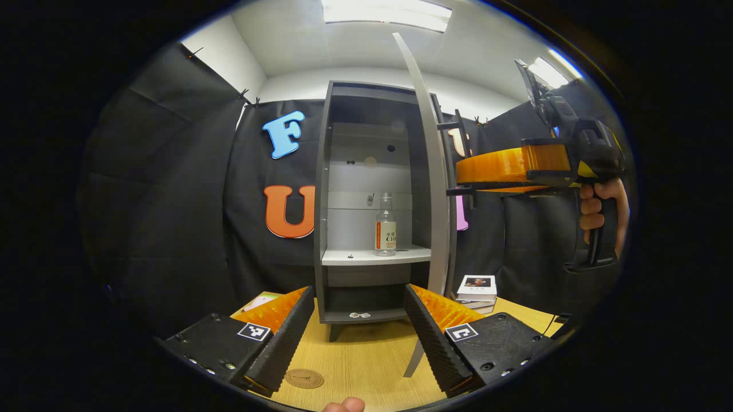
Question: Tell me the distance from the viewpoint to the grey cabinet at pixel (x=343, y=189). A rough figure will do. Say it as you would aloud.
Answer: Seventy centimetres

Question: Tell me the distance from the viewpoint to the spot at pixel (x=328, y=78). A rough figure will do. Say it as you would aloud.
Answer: One hundred thirty-six centimetres

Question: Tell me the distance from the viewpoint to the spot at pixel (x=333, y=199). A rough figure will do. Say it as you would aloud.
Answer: Sixty-nine centimetres

